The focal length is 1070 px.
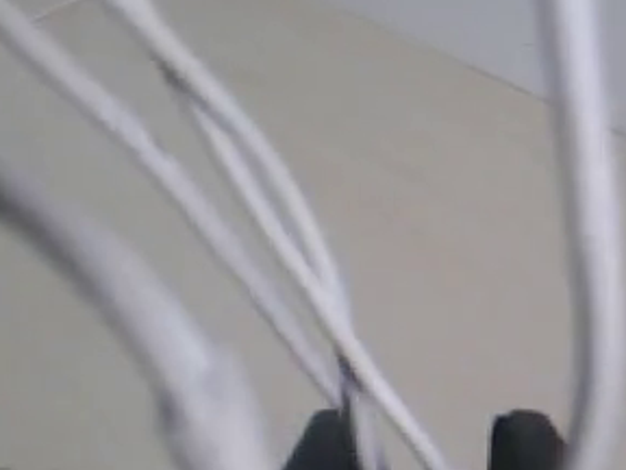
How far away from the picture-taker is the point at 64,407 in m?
0.51

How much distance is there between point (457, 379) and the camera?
0.48m

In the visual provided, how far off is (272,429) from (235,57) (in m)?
0.31

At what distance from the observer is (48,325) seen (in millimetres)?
555

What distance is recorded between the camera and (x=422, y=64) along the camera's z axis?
2.194ft

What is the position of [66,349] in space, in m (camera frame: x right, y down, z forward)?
(-0.118, 0.055, 0.540)

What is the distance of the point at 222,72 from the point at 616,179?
27.2 cm

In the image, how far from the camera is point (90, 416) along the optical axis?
1.657ft

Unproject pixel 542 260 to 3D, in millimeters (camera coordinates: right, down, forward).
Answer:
(114, 13, 527)

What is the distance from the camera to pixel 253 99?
26.47 inches

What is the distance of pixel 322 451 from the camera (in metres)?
0.11

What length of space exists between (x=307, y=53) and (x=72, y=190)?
0.18 meters

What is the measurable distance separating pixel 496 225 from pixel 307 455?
45.7 cm

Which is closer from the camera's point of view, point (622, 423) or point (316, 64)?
point (622, 423)

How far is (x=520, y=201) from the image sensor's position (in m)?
0.56

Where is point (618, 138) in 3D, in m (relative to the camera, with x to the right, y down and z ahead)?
(0.170, -0.054, 0.584)

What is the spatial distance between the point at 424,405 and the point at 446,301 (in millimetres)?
63

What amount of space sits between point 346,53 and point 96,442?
0.31 meters

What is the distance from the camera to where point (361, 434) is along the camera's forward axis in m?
0.11
